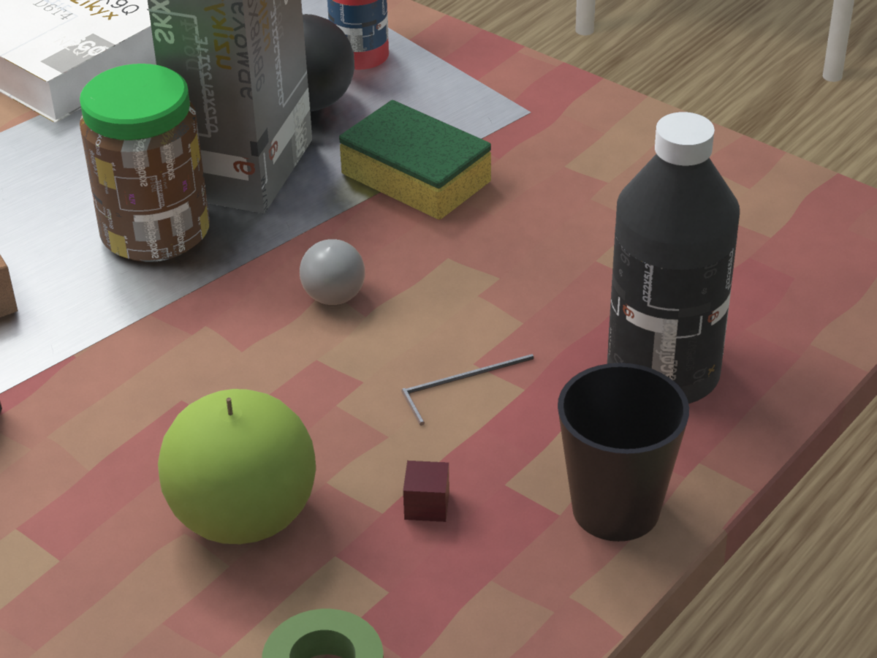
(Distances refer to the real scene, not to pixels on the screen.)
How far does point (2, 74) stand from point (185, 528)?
0.457m

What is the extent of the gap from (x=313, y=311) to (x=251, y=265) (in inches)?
2.43

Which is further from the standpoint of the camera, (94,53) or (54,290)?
(94,53)

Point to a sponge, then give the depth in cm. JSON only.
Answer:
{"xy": [416, 159], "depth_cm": 112.8}

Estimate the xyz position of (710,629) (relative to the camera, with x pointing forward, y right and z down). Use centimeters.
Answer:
(178.9, 27.8, 30.7)

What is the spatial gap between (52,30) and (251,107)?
0.243m

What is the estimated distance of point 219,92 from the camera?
3.558ft

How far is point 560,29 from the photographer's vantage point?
2675 mm

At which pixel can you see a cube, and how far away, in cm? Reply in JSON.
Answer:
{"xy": [426, 490], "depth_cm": 91.8}

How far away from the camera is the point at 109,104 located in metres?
1.044

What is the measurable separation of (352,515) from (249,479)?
83mm

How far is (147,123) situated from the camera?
3.391ft

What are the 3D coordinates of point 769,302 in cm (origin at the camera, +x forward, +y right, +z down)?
(106.4, 20.2, -1.6)

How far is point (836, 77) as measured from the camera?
2.548 m

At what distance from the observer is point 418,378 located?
1018mm

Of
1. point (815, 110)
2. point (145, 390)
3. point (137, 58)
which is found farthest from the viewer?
point (815, 110)

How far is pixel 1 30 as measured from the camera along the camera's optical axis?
1252 millimetres

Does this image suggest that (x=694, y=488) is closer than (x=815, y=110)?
Yes

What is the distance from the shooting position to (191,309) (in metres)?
1.068
